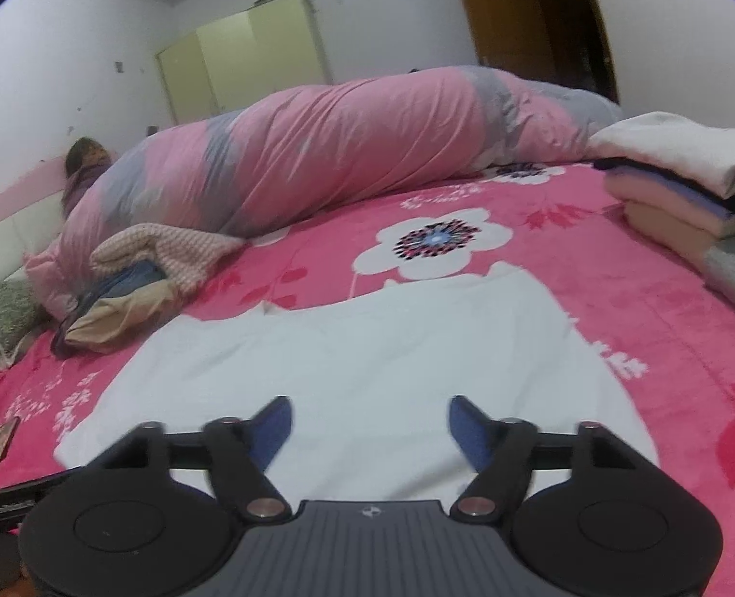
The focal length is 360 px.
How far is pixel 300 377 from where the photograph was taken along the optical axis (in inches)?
12.45

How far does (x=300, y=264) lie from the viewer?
1.975 ft

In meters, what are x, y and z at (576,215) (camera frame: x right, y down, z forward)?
(0.341, -0.141, 0.512)

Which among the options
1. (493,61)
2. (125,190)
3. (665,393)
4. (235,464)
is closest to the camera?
(235,464)

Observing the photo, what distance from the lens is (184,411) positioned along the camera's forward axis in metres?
0.309

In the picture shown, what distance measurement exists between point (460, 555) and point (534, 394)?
206mm

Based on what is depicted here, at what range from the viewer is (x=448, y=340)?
1.006 feet

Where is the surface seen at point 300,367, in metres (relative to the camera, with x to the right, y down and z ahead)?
(-0.062, 0.064, 0.328)

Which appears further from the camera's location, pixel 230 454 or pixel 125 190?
pixel 125 190

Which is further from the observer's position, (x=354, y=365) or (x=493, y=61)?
(x=493, y=61)

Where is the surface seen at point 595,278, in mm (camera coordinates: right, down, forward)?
(253, -26, 345)

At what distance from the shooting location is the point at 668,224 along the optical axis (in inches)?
13.52

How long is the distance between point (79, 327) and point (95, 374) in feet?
0.319

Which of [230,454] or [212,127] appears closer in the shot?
[230,454]

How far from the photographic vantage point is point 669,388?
7.35 inches

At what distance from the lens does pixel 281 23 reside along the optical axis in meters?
1.675

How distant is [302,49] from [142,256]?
188.1 cm

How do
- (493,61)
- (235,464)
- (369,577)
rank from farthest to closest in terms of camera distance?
(493,61) → (235,464) → (369,577)

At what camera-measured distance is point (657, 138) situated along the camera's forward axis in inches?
11.95

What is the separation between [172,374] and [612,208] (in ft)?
2.294

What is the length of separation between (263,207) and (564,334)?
2.153 feet

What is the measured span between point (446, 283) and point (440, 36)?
2.383m

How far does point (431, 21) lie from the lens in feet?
6.222
